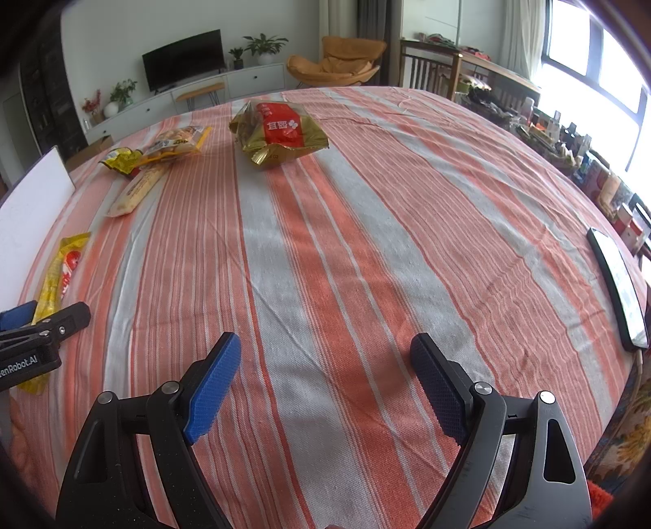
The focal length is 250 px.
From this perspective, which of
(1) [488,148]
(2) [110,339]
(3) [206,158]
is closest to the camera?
(2) [110,339]

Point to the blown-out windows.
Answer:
[590, 53]

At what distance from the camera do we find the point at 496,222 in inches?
6.90

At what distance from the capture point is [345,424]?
9.5cm

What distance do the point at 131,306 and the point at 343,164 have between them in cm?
21.7

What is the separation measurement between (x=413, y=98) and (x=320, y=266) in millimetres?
512

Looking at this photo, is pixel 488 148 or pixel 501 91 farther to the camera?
pixel 501 91

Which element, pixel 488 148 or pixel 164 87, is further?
pixel 164 87

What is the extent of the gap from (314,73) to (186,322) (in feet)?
6.124

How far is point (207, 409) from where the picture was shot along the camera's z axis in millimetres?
71

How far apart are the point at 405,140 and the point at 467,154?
83mm

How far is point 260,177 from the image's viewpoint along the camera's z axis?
216 millimetres

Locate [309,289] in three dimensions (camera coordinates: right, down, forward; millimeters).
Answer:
(-7, 11, 140)

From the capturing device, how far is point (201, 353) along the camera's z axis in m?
0.116

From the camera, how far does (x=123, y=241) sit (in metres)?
0.173

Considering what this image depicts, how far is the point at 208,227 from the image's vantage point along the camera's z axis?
17.6cm

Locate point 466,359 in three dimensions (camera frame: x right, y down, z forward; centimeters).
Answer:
(7.5, 4.7, 11.0)

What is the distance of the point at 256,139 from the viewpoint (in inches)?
7.13
